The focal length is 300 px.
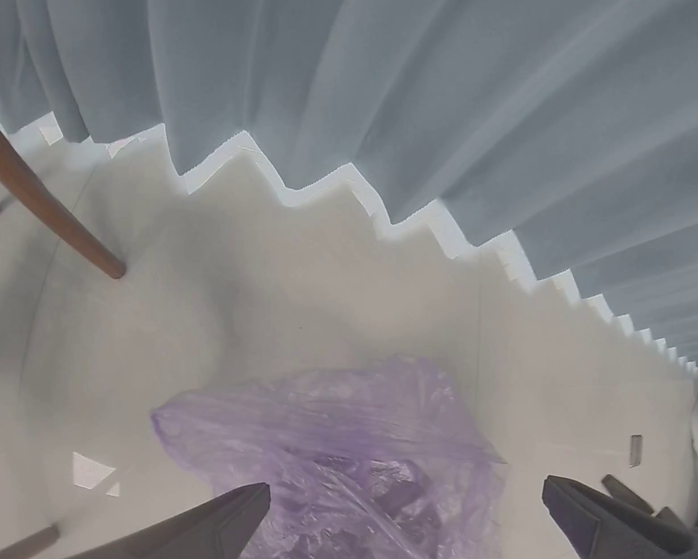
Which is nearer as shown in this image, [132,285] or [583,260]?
[132,285]

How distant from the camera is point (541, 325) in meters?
0.62

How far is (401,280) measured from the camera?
0.54 m

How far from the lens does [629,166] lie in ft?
1.16

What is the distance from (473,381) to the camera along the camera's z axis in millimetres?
512

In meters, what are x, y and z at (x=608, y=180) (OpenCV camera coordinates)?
(0.439, -0.198, 0.396)

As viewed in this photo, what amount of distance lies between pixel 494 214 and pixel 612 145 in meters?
0.24

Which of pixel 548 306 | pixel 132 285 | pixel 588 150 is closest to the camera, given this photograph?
pixel 588 150

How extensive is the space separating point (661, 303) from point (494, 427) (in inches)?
27.75

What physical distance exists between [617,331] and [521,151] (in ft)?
2.63

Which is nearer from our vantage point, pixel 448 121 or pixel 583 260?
pixel 448 121

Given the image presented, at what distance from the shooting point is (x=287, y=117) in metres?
0.41

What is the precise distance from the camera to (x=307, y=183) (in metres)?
0.52

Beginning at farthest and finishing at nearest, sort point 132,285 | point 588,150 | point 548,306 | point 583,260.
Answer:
point 548,306, point 583,260, point 132,285, point 588,150

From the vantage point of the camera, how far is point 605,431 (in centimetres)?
58.7

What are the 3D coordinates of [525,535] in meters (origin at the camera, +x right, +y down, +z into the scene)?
(0.374, 0.553, 0.416)

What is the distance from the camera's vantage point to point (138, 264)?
1.404ft

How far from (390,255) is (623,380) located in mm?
897

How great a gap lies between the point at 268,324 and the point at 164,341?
6.25 inches

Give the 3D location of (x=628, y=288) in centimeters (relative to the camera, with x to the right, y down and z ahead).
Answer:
(78.3, -1.3, 61.7)

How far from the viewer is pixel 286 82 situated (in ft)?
1.22

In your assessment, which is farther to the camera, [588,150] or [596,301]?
[596,301]

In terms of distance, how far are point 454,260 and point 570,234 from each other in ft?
0.84
